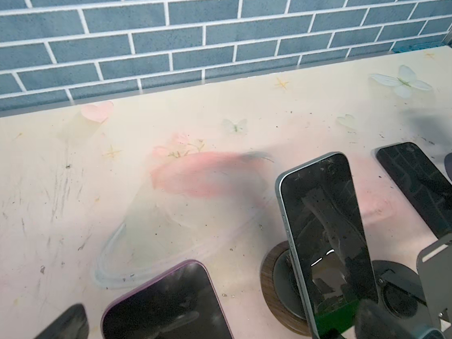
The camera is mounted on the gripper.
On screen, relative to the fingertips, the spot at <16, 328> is lower.
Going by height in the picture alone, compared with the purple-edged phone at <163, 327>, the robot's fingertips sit higher.
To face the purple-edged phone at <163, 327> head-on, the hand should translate 3.3 centimeters to the left and 7.8 centimeters down.
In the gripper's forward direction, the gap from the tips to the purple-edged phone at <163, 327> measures 4.7 centimeters.
